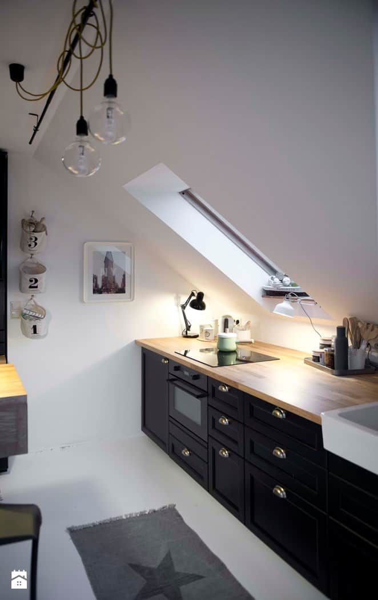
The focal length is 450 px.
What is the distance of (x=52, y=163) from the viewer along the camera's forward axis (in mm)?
3354

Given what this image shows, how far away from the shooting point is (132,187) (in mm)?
3098

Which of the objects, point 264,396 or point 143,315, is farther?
point 143,315

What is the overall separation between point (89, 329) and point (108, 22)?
2529 mm

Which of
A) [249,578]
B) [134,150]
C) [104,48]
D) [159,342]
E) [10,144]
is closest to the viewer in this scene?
[104,48]

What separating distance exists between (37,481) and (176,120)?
2497mm

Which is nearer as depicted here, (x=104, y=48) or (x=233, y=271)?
(x=104, y=48)

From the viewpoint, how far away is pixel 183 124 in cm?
201

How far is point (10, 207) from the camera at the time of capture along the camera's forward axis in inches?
133

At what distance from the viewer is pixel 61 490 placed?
293 centimetres

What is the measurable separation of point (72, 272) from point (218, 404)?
170 centimetres

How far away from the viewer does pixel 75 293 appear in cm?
364

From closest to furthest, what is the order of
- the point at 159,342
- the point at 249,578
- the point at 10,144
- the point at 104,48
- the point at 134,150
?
the point at 104,48
the point at 249,578
the point at 134,150
the point at 10,144
the point at 159,342

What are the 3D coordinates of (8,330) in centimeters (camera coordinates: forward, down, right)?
(340, 23, -137)

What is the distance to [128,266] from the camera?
151 inches

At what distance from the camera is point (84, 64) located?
1.91 m

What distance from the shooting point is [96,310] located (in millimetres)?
3738

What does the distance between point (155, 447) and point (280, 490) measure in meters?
1.81

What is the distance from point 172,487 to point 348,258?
6.19 ft

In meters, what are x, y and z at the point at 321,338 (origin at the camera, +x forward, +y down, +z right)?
(2.72, 0.23, 0.81)

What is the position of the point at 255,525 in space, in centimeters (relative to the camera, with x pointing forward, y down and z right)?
(227, 114, 34)

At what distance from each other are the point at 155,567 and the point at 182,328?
2.19 m

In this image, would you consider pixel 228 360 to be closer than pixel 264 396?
No
